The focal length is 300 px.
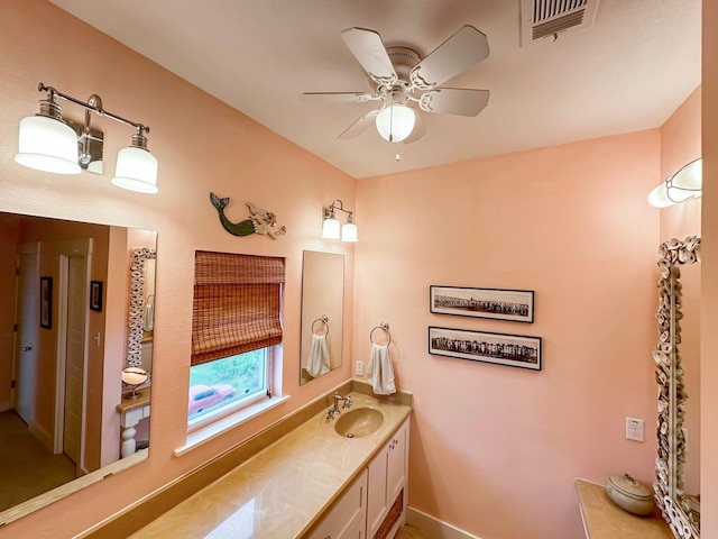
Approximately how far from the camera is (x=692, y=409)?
123cm

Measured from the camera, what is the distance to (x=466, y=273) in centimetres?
210

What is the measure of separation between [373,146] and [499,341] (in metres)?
1.53

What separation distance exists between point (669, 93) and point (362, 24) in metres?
1.41

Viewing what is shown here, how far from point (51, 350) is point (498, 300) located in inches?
86.4

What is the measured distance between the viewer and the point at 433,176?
88.0 inches

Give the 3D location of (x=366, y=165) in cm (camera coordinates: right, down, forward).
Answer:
(6, -79, 225)

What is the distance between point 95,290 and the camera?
3.54 feet

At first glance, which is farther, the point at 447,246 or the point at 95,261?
the point at 447,246

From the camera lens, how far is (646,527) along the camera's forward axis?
1433 mm

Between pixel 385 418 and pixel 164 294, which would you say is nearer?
pixel 164 294

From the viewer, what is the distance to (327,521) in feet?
4.30

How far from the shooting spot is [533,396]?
187 cm

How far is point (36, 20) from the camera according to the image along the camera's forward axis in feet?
3.03

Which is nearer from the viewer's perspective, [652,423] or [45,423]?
[45,423]

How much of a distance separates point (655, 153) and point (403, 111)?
1542 millimetres

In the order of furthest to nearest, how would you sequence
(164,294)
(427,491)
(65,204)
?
1. (427,491)
2. (164,294)
3. (65,204)

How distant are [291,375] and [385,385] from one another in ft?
2.46

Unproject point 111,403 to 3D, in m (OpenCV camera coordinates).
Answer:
(-0.93, 0.50, 1.11)

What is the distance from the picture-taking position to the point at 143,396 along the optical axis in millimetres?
1190

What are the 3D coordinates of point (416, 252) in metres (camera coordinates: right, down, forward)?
(0.45, -0.13, 2.29)

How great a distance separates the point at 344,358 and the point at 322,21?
2148 millimetres

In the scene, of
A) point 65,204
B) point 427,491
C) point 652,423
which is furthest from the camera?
point 427,491
